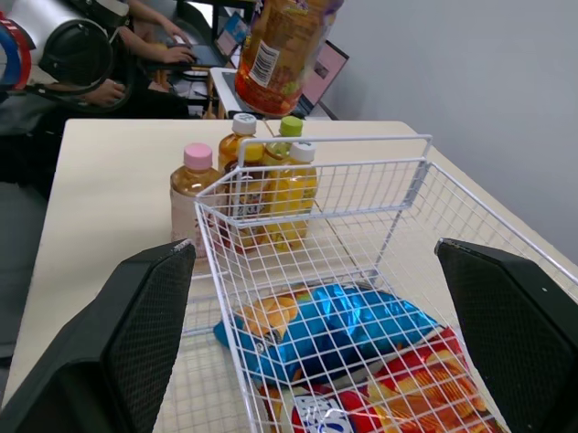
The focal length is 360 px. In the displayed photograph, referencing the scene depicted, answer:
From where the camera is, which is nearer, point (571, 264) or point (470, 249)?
point (470, 249)

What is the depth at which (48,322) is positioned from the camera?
0.371 m

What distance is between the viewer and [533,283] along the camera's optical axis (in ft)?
0.228

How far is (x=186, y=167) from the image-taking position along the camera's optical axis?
402mm

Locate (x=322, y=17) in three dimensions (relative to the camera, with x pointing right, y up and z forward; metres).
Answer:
(0.026, 0.157, 0.281)

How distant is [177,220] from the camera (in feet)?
1.390

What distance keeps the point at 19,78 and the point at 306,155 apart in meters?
0.292

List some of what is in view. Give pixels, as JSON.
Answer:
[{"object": "desk", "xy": [107, 170]}]

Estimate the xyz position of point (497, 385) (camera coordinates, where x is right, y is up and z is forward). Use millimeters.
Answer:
(45, -36, 76)

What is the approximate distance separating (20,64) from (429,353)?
45.0 cm

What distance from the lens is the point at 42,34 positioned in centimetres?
31.6

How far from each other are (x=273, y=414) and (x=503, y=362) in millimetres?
254

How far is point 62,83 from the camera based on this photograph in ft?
1.138

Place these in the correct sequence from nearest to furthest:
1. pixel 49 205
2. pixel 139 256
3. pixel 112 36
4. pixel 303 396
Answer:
pixel 139 256 < pixel 303 396 < pixel 112 36 < pixel 49 205

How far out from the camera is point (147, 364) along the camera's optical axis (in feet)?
0.227

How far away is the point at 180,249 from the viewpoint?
89 mm

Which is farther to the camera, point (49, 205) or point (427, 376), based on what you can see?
point (49, 205)

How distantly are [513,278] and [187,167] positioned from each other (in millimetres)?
369
